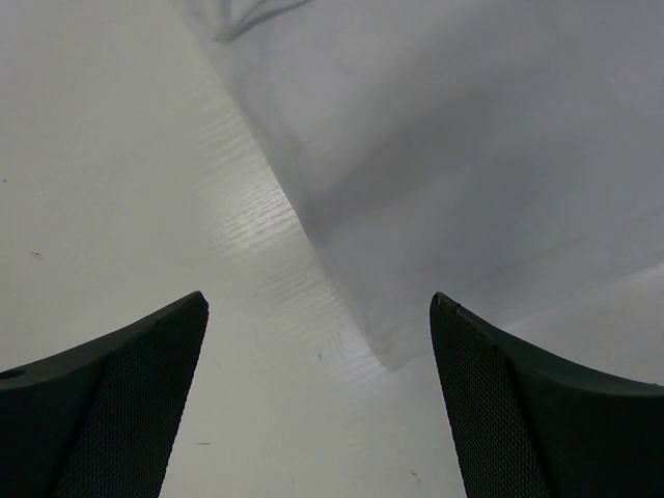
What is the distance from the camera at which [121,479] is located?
0.297ft

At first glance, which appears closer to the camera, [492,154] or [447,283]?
[492,154]

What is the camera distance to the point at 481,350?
9.6cm

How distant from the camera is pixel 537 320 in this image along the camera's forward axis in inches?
8.64

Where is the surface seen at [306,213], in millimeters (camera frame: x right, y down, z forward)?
(-14, -22, 223)

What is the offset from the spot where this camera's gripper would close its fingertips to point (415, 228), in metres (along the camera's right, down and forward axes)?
(0.050, -0.029, 0.066)

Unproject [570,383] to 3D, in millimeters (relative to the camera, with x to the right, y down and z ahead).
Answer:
(40, 22, 68)

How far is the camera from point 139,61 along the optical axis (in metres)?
0.215

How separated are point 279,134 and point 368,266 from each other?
0.085 meters

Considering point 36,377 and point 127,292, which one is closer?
point 36,377

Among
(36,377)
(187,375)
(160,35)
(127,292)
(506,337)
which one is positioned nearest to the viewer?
(36,377)

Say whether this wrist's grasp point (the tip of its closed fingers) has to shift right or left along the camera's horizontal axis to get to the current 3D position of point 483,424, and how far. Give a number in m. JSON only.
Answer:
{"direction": "right", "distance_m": 0.042}

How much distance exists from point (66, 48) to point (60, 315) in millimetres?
167

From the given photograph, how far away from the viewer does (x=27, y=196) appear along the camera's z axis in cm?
25.0

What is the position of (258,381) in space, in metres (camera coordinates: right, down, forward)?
(-0.047, 0.082, 0.261)

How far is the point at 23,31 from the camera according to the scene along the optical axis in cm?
22.1

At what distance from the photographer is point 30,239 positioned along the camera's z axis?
259mm

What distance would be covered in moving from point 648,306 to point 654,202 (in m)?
0.055

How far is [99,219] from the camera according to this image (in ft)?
0.808

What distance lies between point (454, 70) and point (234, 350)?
0.201m

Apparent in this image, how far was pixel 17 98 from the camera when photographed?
9.17 inches

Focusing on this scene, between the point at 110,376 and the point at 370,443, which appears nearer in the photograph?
the point at 110,376

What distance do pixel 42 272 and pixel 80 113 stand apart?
10.9 cm

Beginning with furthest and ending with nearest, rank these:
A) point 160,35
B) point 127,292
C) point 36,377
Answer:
point 127,292, point 160,35, point 36,377

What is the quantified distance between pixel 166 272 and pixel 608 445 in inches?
9.42

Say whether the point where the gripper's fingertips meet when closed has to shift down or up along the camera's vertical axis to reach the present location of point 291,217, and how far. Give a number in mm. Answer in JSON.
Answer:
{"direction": "up", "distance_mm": 36}

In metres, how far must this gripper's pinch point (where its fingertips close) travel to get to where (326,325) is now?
0.096
